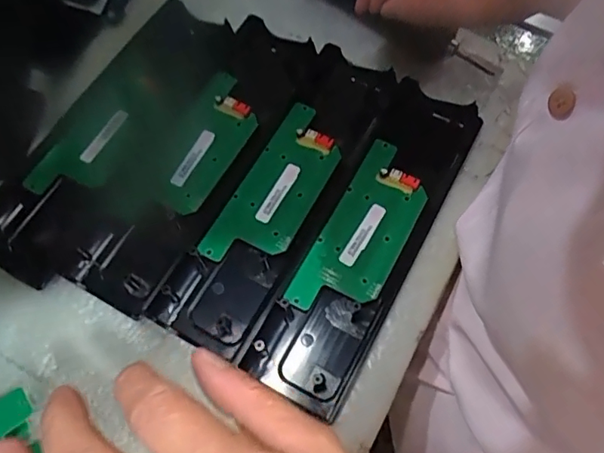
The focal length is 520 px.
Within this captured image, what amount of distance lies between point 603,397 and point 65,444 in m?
0.167

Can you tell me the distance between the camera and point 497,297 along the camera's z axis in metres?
0.214

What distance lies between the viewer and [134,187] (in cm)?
37.3

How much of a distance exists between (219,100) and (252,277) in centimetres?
14.1

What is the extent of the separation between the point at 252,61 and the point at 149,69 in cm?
8.0

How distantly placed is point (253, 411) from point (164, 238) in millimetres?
205

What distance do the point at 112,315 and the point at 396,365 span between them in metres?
0.189

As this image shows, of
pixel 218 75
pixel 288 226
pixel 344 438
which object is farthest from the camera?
pixel 218 75

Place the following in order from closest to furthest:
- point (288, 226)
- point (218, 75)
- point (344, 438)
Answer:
point (344, 438)
point (288, 226)
point (218, 75)

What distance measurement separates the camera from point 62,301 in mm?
355

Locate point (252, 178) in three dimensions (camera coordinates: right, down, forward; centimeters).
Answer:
(-3.5, -3.4, 37.4)

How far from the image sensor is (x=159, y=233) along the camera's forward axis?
360 millimetres

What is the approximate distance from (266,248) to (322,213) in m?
0.046

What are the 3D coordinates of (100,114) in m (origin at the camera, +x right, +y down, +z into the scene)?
(-0.148, -0.082, 0.383)

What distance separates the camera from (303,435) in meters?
0.175

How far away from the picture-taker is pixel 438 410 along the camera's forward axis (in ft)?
1.273

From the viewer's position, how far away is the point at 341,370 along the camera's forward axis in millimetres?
328

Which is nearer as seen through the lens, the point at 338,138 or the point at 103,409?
the point at 103,409

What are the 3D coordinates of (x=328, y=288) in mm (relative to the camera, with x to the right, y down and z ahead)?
(17, 40, 340)

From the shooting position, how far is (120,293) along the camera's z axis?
0.351 meters

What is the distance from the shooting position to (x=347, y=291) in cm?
33.9

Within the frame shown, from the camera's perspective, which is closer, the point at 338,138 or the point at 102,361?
the point at 102,361

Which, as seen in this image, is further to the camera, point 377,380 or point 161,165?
point 161,165
